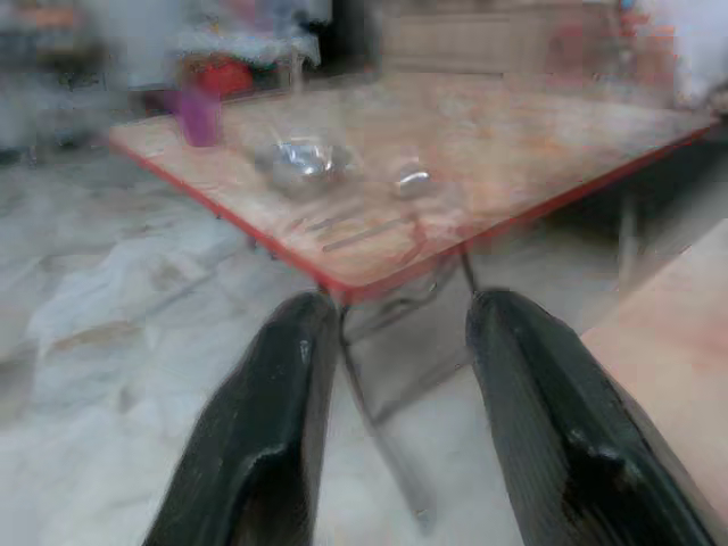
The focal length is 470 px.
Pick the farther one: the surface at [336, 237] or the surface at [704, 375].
The surface at [336, 237] is the more distant one.
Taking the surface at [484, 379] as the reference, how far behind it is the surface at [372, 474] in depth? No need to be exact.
Something like 0.86 m.
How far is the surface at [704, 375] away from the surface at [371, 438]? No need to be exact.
roughly 0.86 m
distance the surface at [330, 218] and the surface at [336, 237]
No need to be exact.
~0.03 m
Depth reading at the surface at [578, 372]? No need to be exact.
It's roughly 0.07 m from the lens.
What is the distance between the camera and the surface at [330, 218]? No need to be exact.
Somewhere near 0.49 m.
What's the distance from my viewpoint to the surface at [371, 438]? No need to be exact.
Maybe 1.02 m.
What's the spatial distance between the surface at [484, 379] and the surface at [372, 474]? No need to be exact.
Estimated: 0.94 m.
